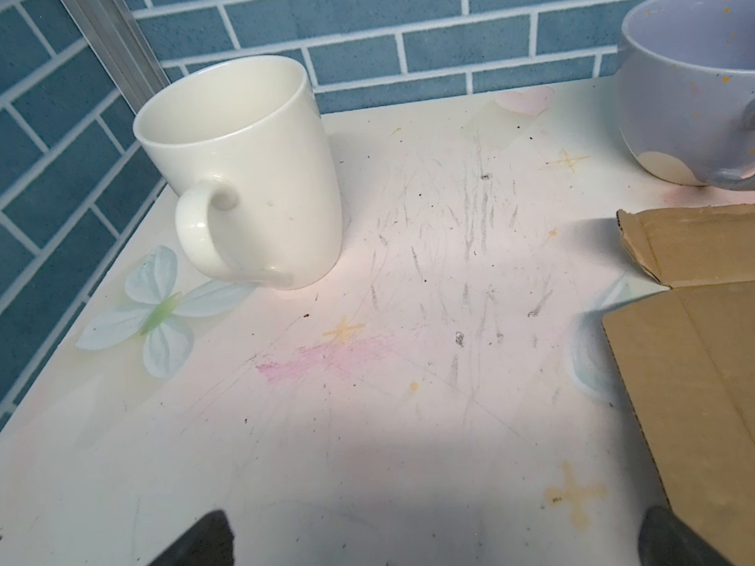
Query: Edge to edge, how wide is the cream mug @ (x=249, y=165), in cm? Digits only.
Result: 7.8
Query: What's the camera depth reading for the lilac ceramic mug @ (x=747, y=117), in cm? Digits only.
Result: 20.3
